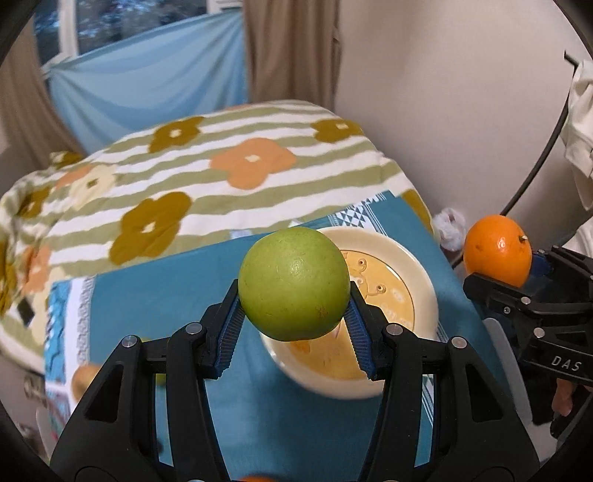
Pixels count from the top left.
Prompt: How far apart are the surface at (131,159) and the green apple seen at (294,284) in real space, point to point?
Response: around 104.1cm

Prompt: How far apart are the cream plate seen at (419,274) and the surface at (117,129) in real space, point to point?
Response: around 162.1cm

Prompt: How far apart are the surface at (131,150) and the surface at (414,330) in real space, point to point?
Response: around 116.7cm

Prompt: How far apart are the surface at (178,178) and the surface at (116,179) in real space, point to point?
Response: around 32.2cm

